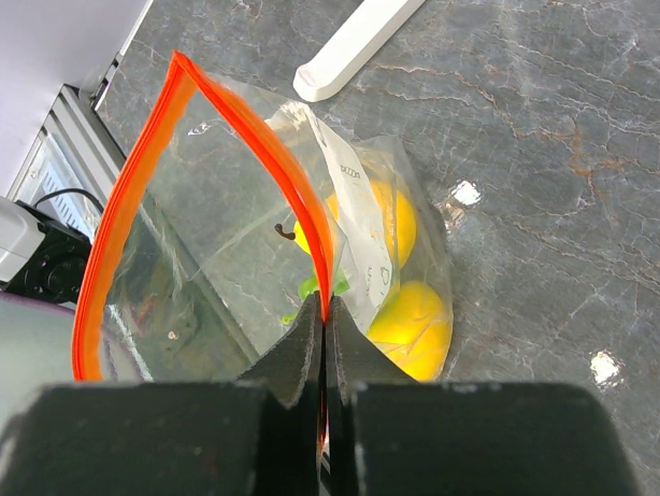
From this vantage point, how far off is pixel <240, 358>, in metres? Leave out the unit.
0.412
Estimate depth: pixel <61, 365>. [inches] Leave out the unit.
22.3
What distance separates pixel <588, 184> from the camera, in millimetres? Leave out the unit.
271
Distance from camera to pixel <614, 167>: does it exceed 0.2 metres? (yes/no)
yes
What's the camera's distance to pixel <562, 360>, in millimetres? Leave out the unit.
276
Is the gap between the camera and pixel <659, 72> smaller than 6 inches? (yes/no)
no
